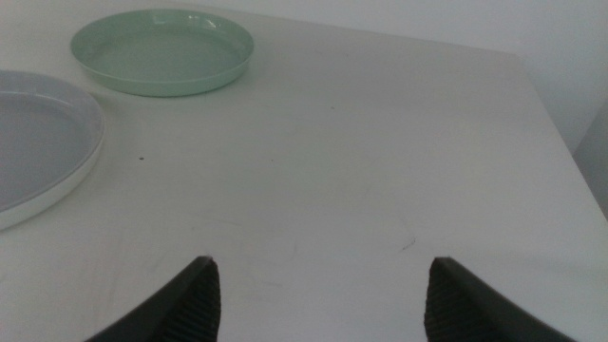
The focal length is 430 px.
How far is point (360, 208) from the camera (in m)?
0.32
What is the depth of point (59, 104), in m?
0.38
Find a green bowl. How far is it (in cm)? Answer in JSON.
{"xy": [162, 49], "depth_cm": 47.9}
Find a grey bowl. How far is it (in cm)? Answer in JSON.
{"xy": [39, 142], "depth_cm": 33.3}
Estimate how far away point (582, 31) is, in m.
0.56
